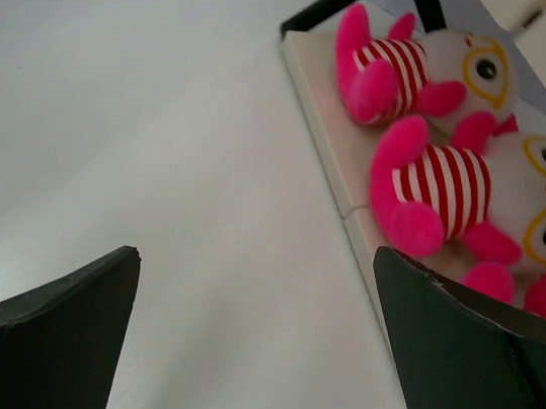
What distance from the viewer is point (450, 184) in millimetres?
305

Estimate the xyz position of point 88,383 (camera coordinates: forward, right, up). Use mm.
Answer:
(105, -50, -48)

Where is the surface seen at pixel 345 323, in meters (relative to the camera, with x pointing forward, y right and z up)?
(0.323, 0.059, -0.096)

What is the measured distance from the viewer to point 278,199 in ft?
1.197

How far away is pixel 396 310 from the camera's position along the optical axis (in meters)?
0.129

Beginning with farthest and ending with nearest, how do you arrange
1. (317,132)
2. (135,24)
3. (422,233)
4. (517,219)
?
1. (135,24)
2. (317,132)
3. (517,219)
4. (422,233)

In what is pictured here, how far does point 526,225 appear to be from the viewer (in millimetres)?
302

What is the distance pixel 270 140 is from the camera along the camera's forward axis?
0.397 metres

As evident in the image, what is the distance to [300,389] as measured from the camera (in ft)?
0.953

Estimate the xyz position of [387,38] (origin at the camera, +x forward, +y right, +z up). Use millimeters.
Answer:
(417, 121, 175)

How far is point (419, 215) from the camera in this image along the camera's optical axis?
0.945 ft

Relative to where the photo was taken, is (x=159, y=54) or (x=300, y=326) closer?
(x=300, y=326)

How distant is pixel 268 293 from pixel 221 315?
0.042m

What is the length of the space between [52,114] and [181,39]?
16.6cm

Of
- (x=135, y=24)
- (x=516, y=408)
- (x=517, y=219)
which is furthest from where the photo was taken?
(x=135, y=24)

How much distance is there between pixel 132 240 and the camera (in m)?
0.314

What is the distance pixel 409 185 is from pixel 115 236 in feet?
0.770

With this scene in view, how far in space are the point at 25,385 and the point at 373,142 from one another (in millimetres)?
363

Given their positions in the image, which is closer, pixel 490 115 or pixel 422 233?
pixel 422 233

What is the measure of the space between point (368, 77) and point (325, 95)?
7.3 centimetres

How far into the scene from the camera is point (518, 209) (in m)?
0.303

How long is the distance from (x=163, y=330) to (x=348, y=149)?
0.231 m
